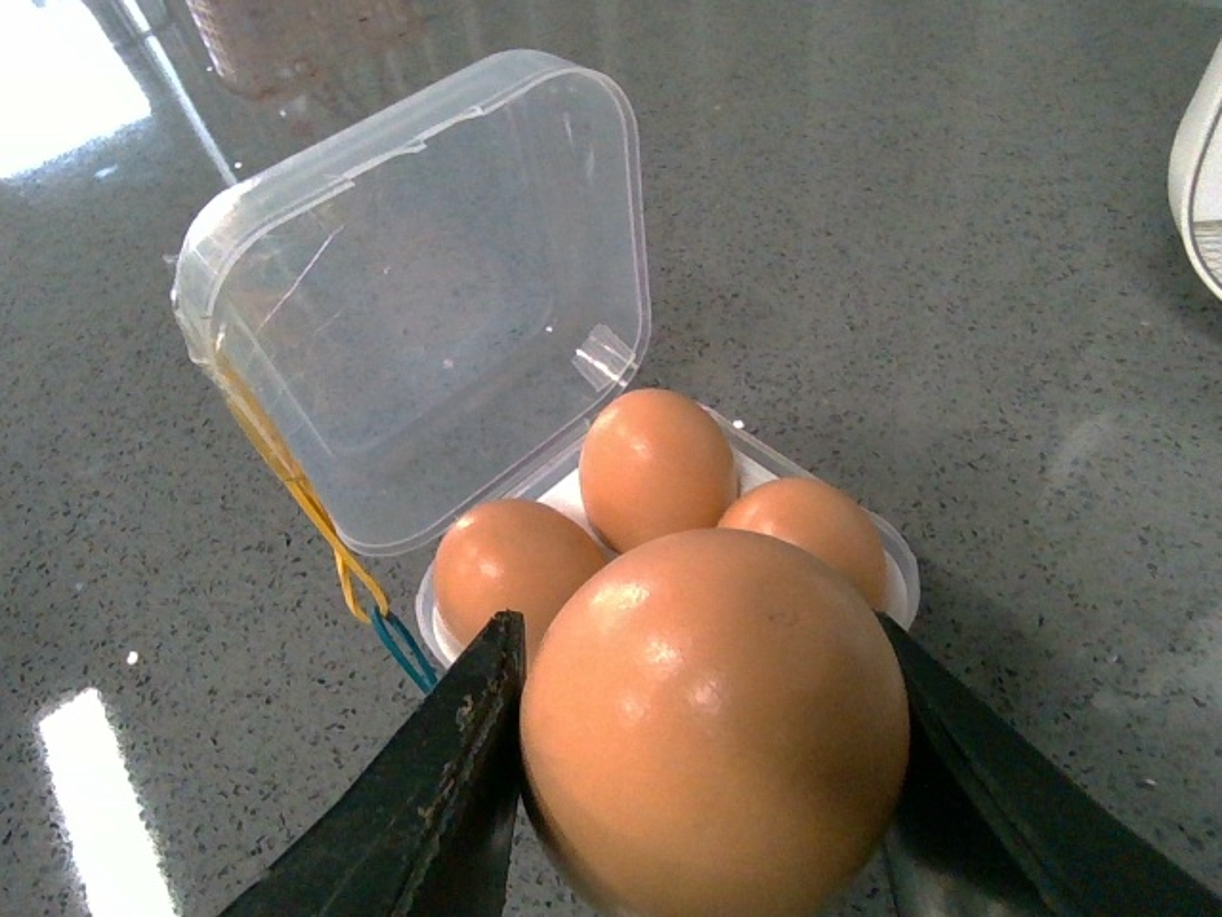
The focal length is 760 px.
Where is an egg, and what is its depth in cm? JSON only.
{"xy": [655, 469], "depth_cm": 18.3}
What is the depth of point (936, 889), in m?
0.076
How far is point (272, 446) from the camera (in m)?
0.146
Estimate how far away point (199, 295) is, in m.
0.125
